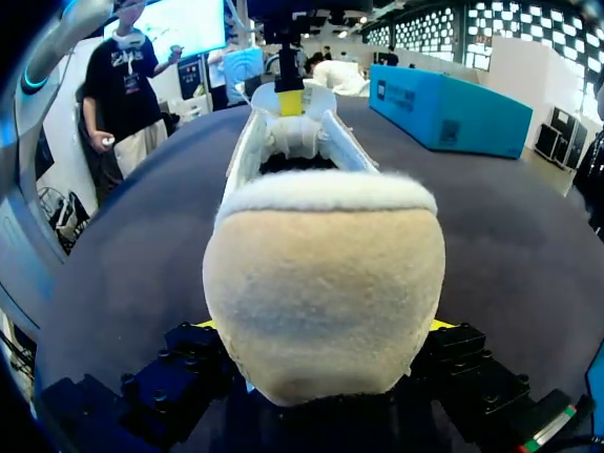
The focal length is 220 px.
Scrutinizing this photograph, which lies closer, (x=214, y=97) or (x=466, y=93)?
(x=466, y=93)

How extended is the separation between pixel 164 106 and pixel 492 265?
394.9 centimetres

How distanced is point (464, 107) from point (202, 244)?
0.436m

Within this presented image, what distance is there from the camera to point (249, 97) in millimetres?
2268

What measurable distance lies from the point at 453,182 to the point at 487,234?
0.340 feet

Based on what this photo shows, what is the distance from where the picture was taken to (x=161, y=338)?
127mm

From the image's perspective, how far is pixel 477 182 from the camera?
0.243m

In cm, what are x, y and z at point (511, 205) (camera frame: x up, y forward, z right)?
(3.3, 20.0, 28.3)

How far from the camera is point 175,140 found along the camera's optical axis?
0.532 metres

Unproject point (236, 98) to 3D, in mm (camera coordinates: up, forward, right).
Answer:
(1745, 2579, -934)

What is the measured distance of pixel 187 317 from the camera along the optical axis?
14.1cm

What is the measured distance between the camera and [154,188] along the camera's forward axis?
0.313 m

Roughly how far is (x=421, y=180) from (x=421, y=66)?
23.808 ft

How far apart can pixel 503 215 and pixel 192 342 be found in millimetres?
316

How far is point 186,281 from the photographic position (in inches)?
6.59

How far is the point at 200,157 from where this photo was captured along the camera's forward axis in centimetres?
38.0

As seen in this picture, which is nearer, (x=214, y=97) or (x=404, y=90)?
(x=404, y=90)

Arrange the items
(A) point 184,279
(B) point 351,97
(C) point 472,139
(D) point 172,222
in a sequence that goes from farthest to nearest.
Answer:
(B) point 351,97
(C) point 472,139
(D) point 172,222
(A) point 184,279

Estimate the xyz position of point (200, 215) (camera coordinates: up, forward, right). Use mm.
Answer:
(12, 234, -117)

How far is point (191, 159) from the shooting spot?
0.380 m

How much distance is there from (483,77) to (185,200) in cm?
758.2

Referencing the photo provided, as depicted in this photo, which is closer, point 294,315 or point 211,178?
point 294,315

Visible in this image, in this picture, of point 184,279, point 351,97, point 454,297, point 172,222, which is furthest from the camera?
point 351,97
